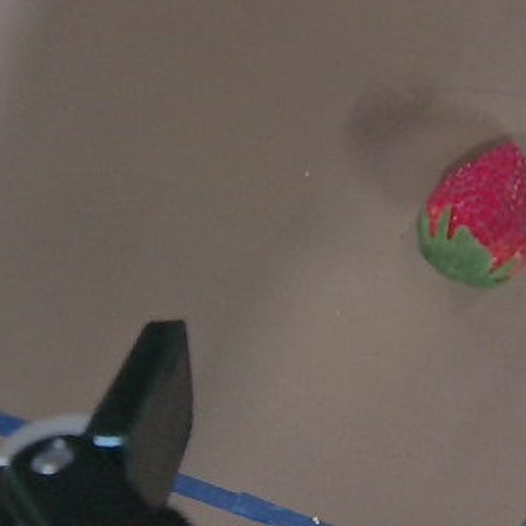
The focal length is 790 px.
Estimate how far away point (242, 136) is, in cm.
21.0
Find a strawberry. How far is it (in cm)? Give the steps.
Pixel: (478, 217)
Opposite edges: (454, 172), (513, 274)
Size in the image = sqrt((513 - 454)^2 + (274 - 172)^2) = 118 px
Actual size ≈ 3.0 cm
Depth = focal length * actual size / size in the image = 790 * 3.0 / 118 = 20.1 cm
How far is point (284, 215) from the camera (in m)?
0.222
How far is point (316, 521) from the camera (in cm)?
27.9
